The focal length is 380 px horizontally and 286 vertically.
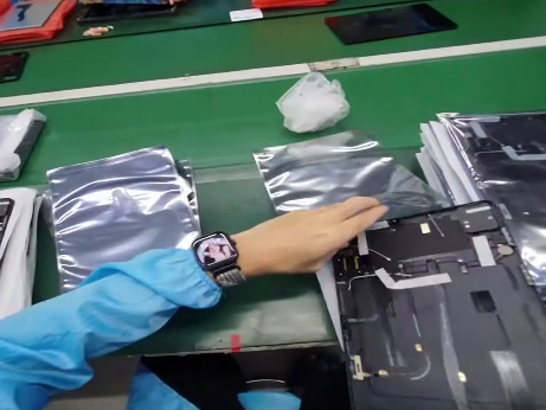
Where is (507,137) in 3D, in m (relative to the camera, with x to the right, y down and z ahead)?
(0.295, -0.114, 0.513)

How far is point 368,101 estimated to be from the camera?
782 millimetres

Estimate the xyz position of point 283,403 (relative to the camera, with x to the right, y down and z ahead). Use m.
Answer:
(0.013, 0.431, 0.645)

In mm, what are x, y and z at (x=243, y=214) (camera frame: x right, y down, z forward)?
(-44, 18, 533)

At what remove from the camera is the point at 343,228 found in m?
0.36

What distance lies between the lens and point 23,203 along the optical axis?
1.684 ft

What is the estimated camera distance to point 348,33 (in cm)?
86.9

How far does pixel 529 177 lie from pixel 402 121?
0.37 m

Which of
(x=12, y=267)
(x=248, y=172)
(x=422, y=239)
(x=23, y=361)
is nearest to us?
(x=23, y=361)

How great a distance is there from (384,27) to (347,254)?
30.98 inches

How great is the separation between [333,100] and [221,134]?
0.649ft

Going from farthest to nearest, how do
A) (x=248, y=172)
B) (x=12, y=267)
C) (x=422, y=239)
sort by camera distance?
1. (x=248, y=172)
2. (x=12, y=267)
3. (x=422, y=239)

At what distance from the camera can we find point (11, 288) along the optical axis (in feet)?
1.46

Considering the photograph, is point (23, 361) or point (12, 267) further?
point (12, 267)

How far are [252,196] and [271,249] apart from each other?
0.21m

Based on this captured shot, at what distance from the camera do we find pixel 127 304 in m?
0.31

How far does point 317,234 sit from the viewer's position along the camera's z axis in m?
0.36

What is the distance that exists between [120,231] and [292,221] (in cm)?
26.0

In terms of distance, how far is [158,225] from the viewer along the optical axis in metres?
0.50

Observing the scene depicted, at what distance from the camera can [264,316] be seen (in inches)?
18.69

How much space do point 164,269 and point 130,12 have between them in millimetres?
1102
